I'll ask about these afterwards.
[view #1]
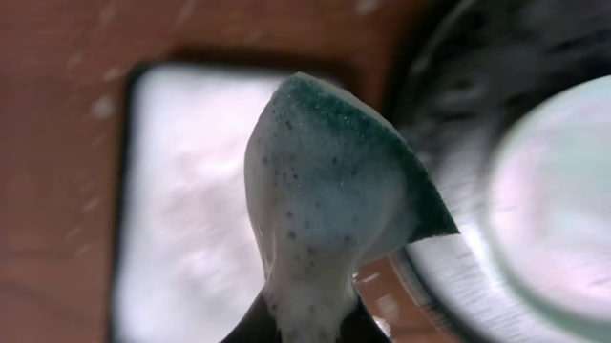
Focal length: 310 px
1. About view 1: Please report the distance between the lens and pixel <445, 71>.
approximately 23.3 cm
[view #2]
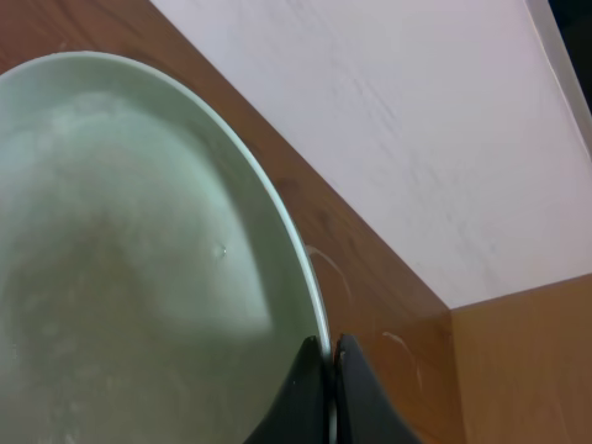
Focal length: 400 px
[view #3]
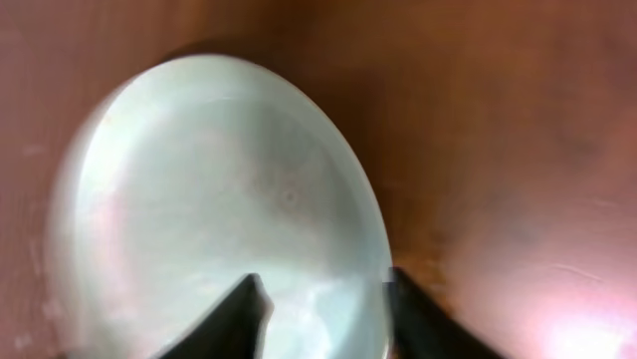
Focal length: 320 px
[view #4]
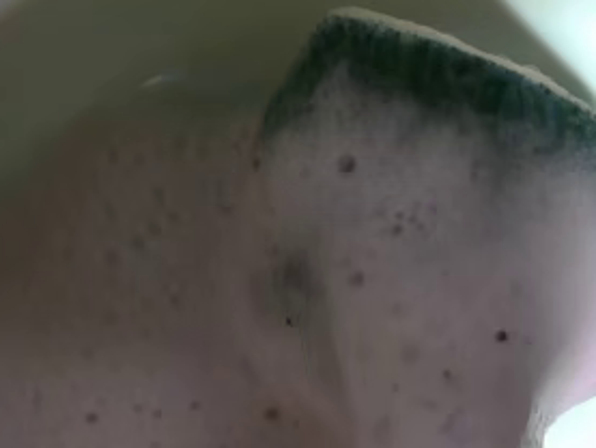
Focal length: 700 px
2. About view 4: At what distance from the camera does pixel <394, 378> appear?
approximately 9.0 cm
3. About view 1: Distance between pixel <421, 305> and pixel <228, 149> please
approximately 20.4 cm
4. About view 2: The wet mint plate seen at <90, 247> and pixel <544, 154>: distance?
approximately 64.0 cm
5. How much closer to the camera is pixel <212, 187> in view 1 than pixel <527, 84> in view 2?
25.7 cm
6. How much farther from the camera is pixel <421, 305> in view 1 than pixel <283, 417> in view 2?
19.4 cm
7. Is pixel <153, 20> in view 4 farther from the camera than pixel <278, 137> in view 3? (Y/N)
N
